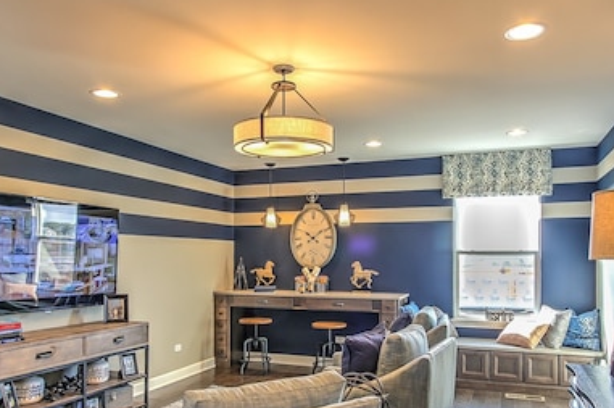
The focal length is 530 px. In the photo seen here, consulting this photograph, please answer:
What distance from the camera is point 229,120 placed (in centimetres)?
476

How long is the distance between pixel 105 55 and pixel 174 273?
3.18 metres

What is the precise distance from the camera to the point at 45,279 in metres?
4.13

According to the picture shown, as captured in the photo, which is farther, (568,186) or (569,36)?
(568,186)

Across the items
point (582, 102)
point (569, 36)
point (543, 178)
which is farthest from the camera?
point (543, 178)

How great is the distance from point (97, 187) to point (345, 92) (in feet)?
8.34

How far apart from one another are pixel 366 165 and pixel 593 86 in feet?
10.6

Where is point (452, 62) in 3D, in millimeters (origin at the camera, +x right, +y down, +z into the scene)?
(897, -867, 3357)

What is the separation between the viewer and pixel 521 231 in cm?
611

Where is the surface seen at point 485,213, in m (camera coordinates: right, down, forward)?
(2.11, 0.13, 6.27)

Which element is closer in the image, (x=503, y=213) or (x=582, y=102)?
(x=582, y=102)

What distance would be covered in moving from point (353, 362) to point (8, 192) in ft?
9.43

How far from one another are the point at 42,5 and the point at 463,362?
16.1 feet

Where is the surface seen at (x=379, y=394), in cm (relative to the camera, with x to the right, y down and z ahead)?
(34, 90, 244)

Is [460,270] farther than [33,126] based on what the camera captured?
Yes

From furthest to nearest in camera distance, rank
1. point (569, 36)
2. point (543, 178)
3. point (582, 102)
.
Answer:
point (543, 178), point (582, 102), point (569, 36)

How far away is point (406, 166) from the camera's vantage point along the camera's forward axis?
6578 mm

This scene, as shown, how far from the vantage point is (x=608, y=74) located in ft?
11.7

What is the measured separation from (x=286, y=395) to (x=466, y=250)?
15.8 ft

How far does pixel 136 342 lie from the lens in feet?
15.2

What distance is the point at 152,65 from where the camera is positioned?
3407mm

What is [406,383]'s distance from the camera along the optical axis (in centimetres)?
294

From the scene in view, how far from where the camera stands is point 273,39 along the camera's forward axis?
118 inches
